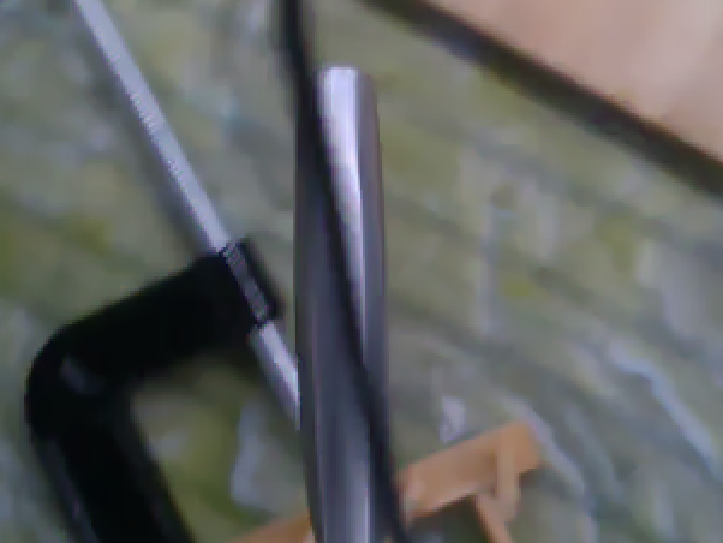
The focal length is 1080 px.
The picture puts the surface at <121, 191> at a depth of nineteen inches.
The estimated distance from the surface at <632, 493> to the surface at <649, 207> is five inches.
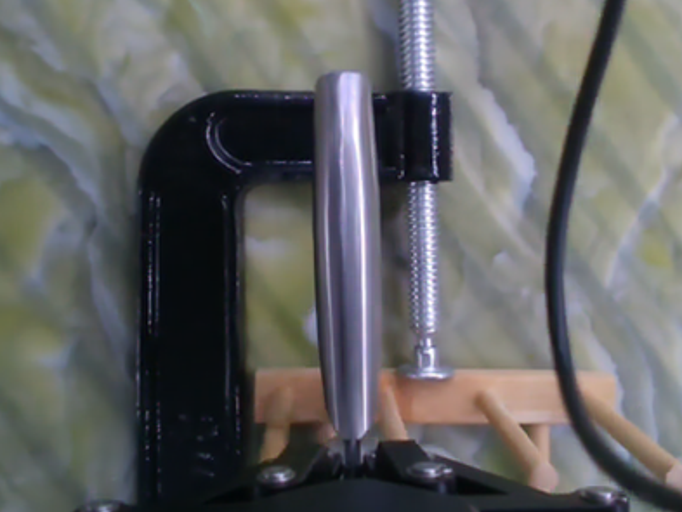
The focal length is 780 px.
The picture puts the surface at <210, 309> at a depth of thirteen inches.
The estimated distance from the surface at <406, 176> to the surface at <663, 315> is five inches.
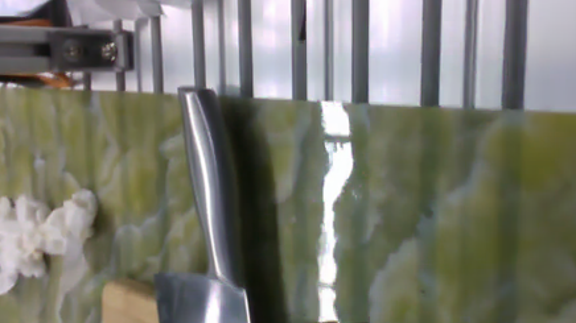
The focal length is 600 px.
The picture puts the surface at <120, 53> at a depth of sixteen inches.
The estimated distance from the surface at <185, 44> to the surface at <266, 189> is four inches.
